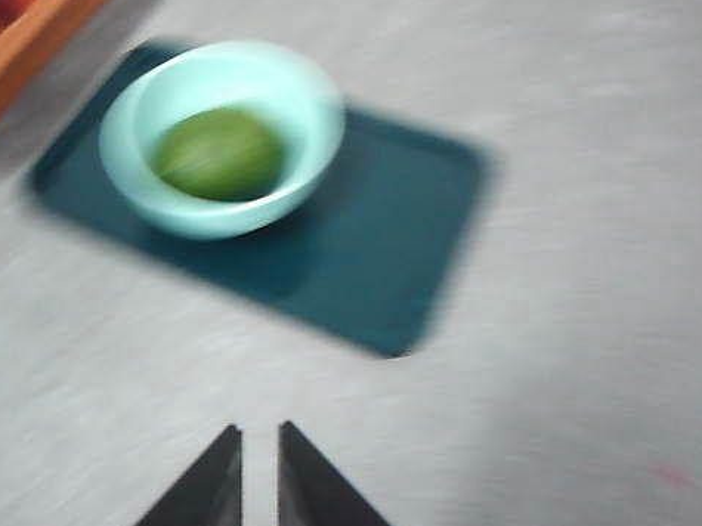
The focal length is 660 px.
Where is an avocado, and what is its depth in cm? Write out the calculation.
Position in the image: (219, 154)
Edge pixels: (151, 154), (285, 154)
Span in the image = 285 - 151 = 134 px
True span ≈ 7.6 cm
Distance = focal length × true span / span in the image = 660 × 7.6 / 134 = 37.4 cm
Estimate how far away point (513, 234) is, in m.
0.405
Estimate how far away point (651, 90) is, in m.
0.465
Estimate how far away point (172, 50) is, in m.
0.489
